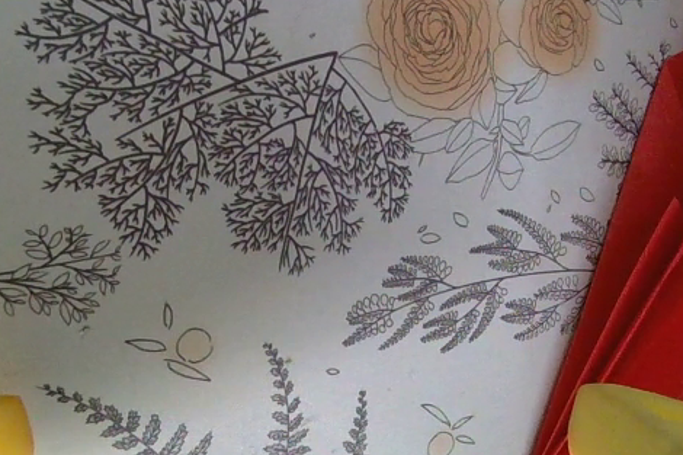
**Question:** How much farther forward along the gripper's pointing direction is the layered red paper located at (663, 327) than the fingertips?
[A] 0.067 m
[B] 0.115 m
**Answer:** A

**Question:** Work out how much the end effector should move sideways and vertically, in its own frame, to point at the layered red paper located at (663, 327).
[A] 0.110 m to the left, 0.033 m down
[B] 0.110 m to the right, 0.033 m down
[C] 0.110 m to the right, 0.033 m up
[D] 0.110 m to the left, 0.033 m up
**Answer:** B

